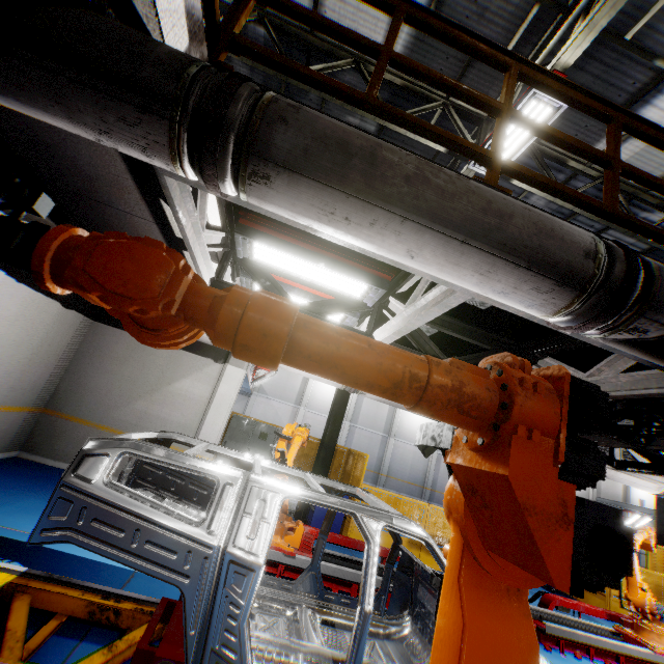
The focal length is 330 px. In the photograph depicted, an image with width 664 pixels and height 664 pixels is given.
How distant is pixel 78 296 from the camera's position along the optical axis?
740 centimetres

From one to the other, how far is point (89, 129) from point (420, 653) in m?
5.33

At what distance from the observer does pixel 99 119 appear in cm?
141

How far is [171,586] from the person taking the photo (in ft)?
14.0

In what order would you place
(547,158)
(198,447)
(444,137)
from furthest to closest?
1. (547,158)
2. (198,447)
3. (444,137)

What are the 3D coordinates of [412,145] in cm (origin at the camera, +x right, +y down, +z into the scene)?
(190, -440, 784)

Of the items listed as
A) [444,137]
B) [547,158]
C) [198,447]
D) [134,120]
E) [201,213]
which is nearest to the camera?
[134,120]

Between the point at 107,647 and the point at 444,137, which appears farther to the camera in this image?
the point at 107,647

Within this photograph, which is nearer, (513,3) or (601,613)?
(513,3)

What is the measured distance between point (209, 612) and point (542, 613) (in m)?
7.93

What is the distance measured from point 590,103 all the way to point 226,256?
12.1 feet

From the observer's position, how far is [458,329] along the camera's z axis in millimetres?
4309

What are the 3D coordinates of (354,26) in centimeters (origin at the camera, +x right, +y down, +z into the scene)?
(40, -549, 596)

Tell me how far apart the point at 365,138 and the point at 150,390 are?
844cm

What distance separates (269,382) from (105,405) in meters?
19.1

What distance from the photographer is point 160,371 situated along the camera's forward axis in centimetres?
832

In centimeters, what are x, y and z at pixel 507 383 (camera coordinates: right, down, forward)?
(45, 13, 84)

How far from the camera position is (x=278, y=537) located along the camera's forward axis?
18.4 ft

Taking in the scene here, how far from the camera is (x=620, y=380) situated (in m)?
3.01

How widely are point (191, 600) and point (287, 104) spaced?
3053 mm

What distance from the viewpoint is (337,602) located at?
13.2ft

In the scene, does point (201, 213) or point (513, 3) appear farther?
point (513, 3)

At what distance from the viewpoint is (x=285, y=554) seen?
5457mm
